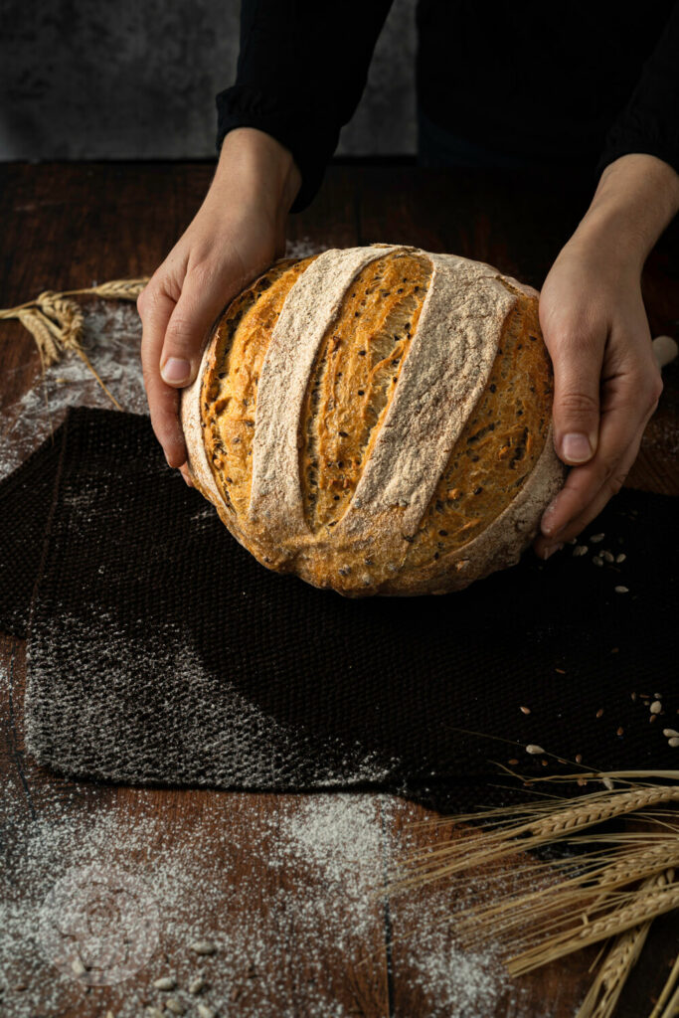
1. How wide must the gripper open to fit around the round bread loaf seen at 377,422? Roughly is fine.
225 mm
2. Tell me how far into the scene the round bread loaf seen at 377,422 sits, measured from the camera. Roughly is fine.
829 mm
